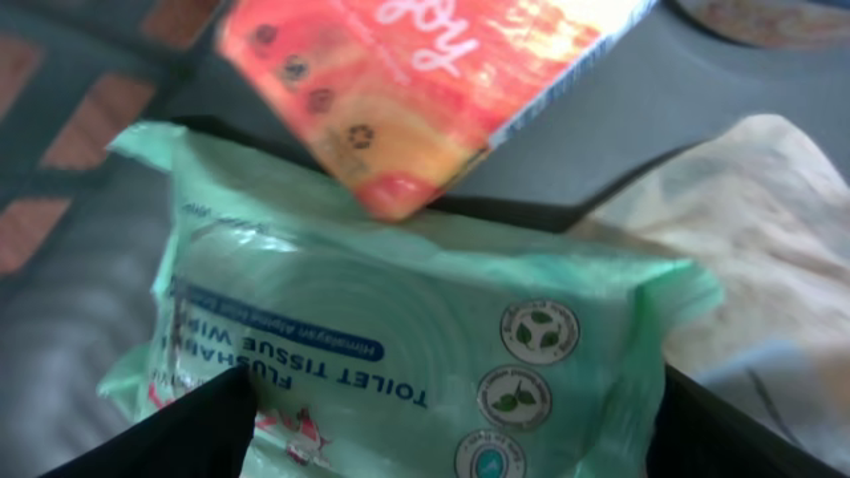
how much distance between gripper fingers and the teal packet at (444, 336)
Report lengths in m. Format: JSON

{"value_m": 0.017}

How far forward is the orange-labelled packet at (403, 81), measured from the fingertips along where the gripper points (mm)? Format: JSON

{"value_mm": 19}

